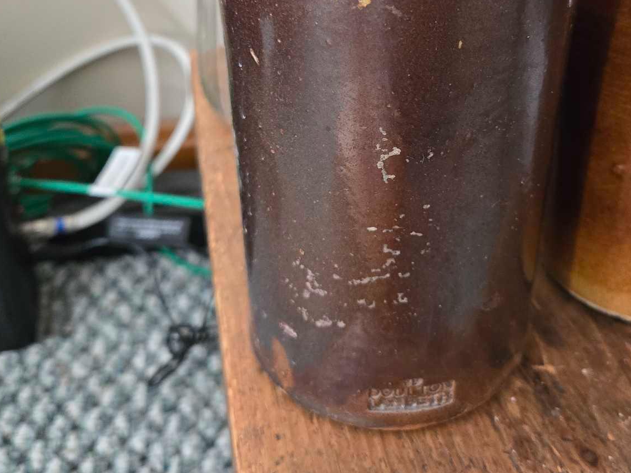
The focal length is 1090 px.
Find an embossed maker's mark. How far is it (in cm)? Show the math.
Position in the image: (411, 395)
Endpoints: (368, 400), (454, 391)
Apparent span = √((454 - 368)² + (400 - 391)²) = 86 px
Actual span ≈ 2.8 cm
Depth = focal length × actual span / apparent span = 1090 × 2.8 / 86 = 35.5 cm
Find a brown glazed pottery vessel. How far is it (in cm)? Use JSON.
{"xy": [397, 44], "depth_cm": 29.6}
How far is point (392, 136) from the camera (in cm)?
30.8
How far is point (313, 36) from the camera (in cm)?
30.0
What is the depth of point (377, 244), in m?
0.323
